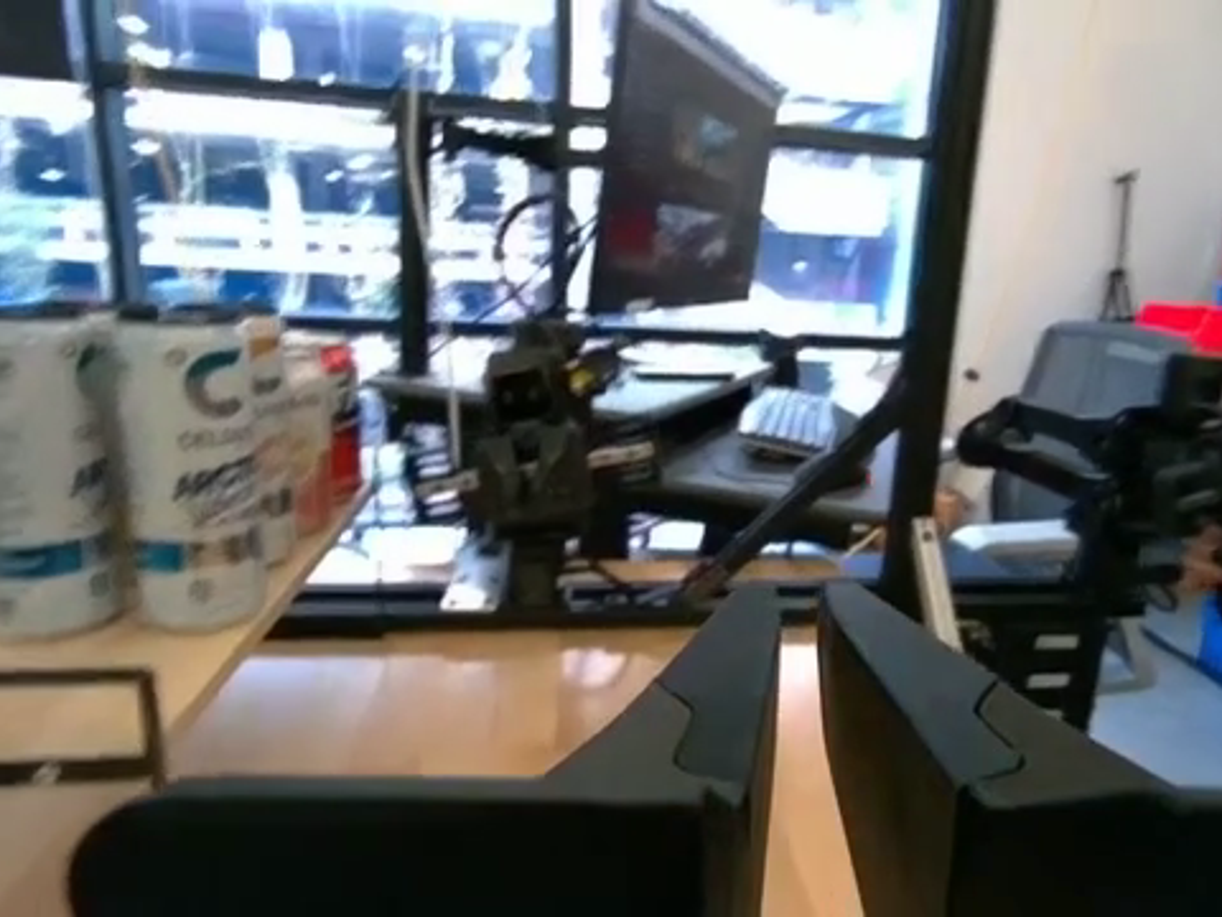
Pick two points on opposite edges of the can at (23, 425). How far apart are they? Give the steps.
True span ~ 15.3 cm
Edges: (10, 311), (47, 635)
Span in the image = sqrt((47 - 10)**2 + (635 - 311)**2) = 326 px
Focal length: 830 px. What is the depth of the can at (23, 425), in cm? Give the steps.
Distance from the camera = focal length * true span / span in the image = 830 * 15.3 / 326 = 39.0 cm
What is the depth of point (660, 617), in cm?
78.6
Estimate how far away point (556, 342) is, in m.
0.629
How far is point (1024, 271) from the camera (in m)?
3.511
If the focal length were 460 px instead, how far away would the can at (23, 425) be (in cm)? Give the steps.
Distance from the camera = focal length * true span / span in the image = 460 * 15.3 / 326 = 21.6 cm
